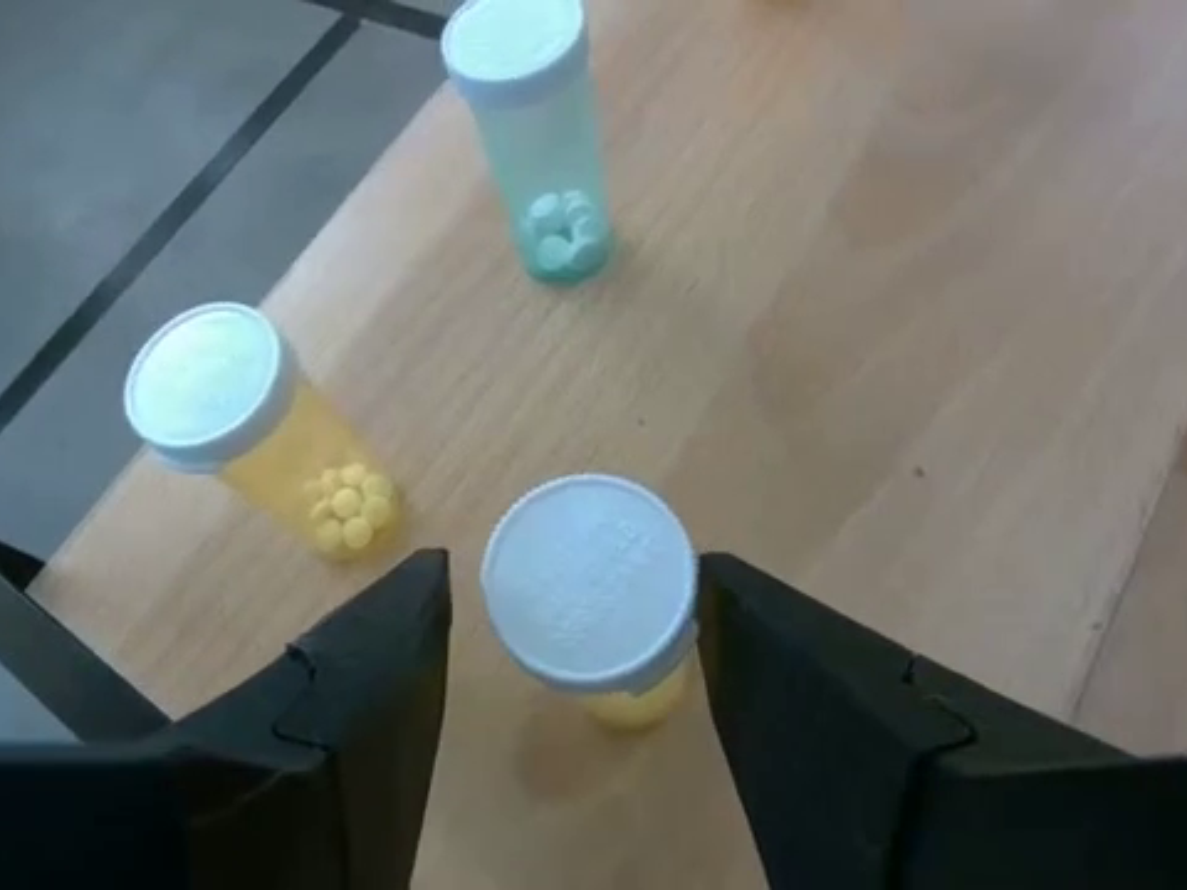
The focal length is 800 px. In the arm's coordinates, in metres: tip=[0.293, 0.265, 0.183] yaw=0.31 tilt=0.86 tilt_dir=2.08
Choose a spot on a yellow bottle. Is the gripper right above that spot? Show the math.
Yellow bottle: at (587, 597)
Where the gripper would land: (588, 591)
Offset right in the picture ≈ 0.002 m
Offset up in the picture ≈ -0.005 m
Picture right, in the arm's axes = (cos(yaw), sin(yaw)) = (cos(0.31), sin(0.31)) = (0.952, 0.305)
Picture up, in the arm's axes = (-sin(yaw), cos(yaw)) = (-0.305, 0.952)
Move = offset right × picture right + offset up × picture up = 0.002 × (0.952, 0.305) + (-0.005) × (-0.305, 0.952) = (0.003, -0.004) m
New position = tip + move = (0.293, 0.265) + (0.003, -0.004) = (0.296, 0.261) m
Distance to move = √(0.003² + (-0.004)²) = 0.005 m
Lined up (within 0.02 m)? 0.005 < 0.02, so yes
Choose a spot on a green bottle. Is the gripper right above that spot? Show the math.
Green bottle: at (532, 137)
Where the gripper would land: (588, 591)
Offset right in the picture ≈ -0.007 m
Offset up in the picture ≈ 0.092 m
Picture right, in the arm's axes = (cos(yaw), sin(yaw)) = (cos(0.31), sin(0.31)) = (0.952, 0.305)
Picture up, in the arm's axes = (-sin(yaw), cos(yaw)) = (-0.305, 0.952)
Move = offset right × picture right + offset up × picture up = -0.007 × (0.952, 0.305) + 0.092 × (-0.305, 0.952) = (-0.035, 0.085) m
New position = tip + move = (0.293, 0.265) + (-0.035, 0.085) = (0.258, 0.350) m
Distance to move = √((-0.035)² + 0.085²) = 0.092 m
Lined up (within 0.02 m)? 0.092 ≥ 0.02, so no
